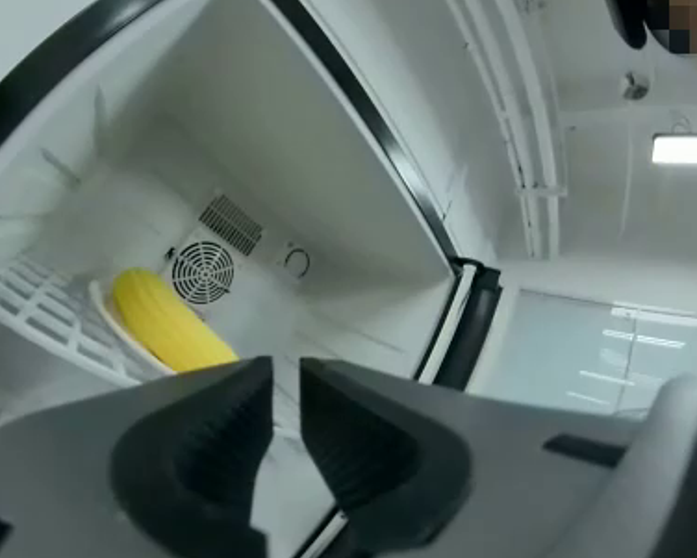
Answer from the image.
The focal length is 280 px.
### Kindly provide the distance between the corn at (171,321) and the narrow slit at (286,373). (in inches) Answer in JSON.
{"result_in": 9.2}

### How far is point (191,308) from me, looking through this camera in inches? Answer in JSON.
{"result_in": 12.7}

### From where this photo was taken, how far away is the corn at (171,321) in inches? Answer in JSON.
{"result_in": 7.8}

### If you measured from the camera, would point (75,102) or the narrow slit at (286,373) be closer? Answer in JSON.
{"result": "point (75,102)"}

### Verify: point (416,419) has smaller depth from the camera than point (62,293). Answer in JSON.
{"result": true}

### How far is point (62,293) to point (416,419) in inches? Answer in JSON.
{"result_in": 10.5}

